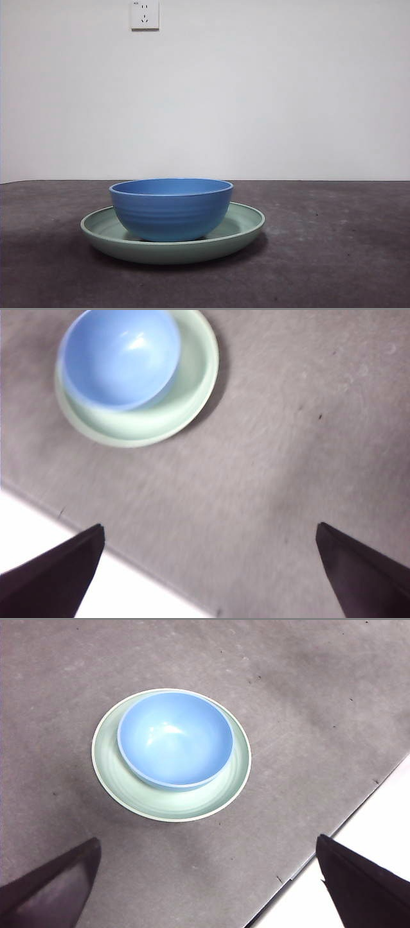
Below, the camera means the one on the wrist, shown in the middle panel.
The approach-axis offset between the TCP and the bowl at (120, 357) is 288 mm.
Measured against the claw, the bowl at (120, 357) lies left.
